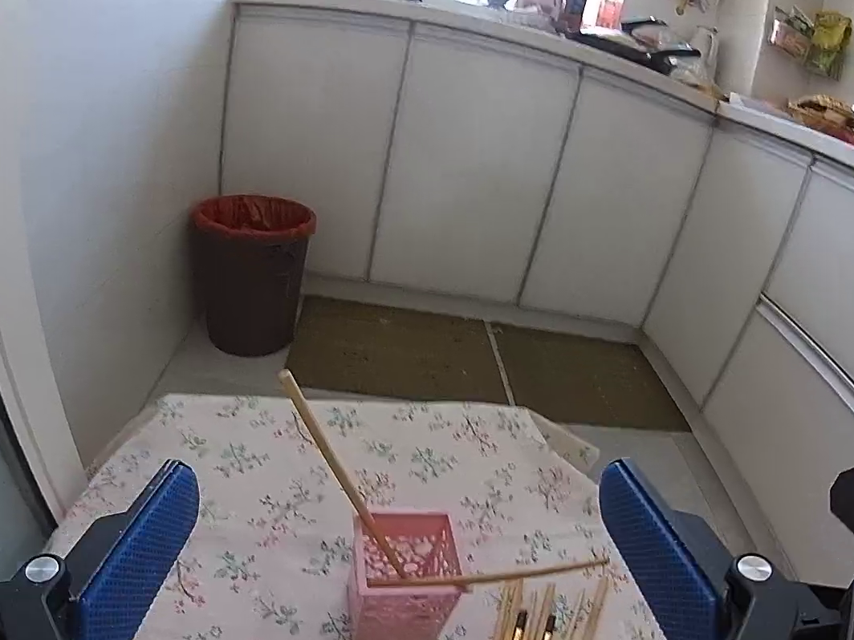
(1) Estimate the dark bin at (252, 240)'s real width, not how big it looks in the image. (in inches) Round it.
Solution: 8 inches
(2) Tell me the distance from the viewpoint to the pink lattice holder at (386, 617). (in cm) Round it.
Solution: 31 centimetres
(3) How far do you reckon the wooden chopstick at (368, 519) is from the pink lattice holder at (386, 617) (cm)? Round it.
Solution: 7 centimetres
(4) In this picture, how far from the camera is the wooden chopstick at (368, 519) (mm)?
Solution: 337 millimetres
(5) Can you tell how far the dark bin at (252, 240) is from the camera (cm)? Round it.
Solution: 89 centimetres
